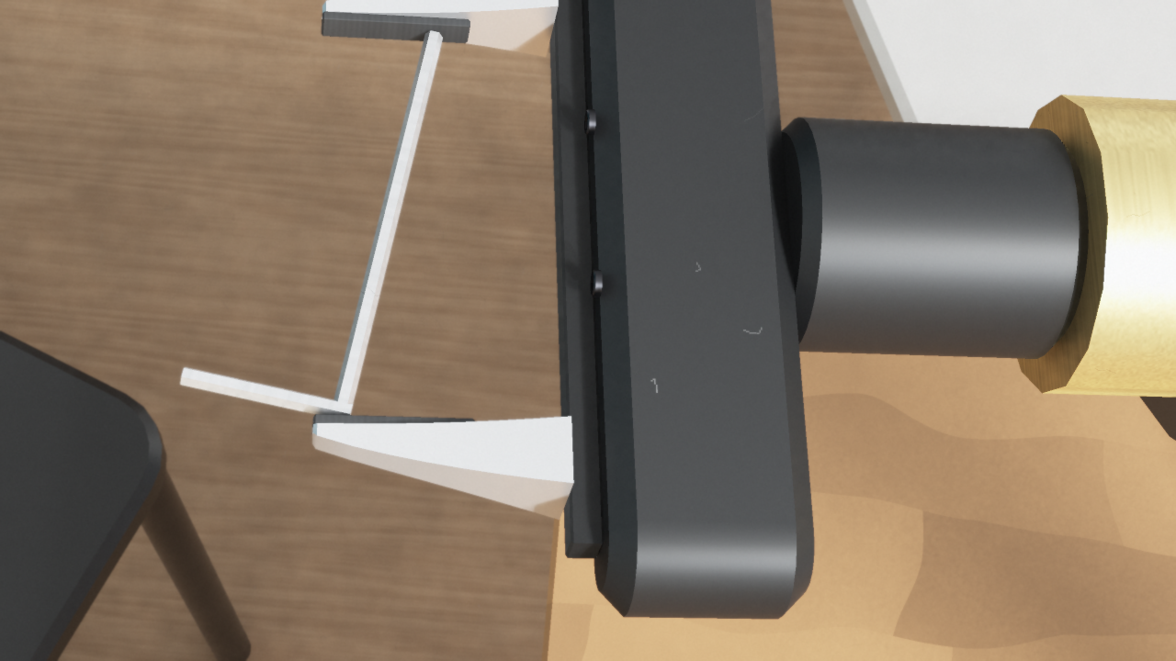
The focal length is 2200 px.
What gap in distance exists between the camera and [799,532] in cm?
38.4

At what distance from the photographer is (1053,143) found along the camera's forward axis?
0.42m

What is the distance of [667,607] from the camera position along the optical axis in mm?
385

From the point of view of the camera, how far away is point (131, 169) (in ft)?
5.88

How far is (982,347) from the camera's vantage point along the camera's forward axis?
1.375 ft

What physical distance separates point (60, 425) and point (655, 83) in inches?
34.27

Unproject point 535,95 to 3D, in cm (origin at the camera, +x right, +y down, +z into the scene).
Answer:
(-4.4, -19.5, 182.9)

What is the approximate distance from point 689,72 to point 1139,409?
411mm

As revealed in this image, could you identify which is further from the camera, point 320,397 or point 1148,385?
point 1148,385

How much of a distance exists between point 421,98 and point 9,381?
2.844 ft

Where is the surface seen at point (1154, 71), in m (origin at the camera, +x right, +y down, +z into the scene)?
(0.342, -0.157, 1.328)

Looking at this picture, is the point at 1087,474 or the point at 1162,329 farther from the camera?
the point at 1087,474

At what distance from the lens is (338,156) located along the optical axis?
1803 mm

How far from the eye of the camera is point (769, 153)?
0.41m

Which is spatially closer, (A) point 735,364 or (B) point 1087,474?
(A) point 735,364

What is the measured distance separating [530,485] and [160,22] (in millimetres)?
1524

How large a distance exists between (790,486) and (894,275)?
1.83 inches

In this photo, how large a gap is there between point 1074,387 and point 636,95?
10.1 centimetres

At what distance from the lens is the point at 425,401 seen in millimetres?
1726

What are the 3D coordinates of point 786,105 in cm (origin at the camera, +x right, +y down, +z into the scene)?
(16.6, -18.8, 183.2)

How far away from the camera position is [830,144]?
0.41 m

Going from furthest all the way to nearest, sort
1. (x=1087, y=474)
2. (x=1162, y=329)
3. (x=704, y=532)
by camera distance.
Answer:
(x=1087, y=474)
(x=1162, y=329)
(x=704, y=532)

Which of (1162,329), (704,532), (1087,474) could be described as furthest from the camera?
(1087,474)
